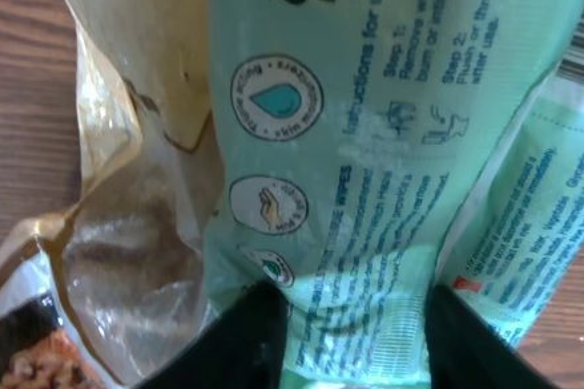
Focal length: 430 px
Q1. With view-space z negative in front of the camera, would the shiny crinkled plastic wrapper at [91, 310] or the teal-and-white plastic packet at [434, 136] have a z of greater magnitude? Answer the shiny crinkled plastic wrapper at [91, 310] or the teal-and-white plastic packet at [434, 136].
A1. The shiny crinkled plastic wrapper.

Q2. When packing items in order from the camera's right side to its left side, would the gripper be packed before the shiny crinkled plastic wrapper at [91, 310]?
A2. Yes.

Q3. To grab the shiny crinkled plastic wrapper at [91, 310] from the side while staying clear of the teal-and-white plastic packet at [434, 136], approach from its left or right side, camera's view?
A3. Left.

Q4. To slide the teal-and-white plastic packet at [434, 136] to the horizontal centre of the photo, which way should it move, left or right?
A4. Left.

